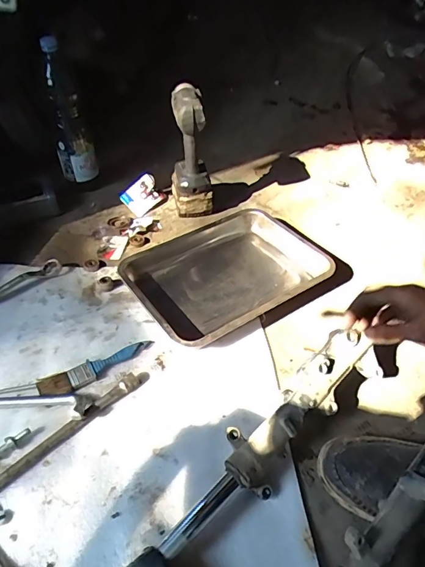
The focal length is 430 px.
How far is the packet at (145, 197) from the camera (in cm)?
101.8
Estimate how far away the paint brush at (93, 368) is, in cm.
68.5
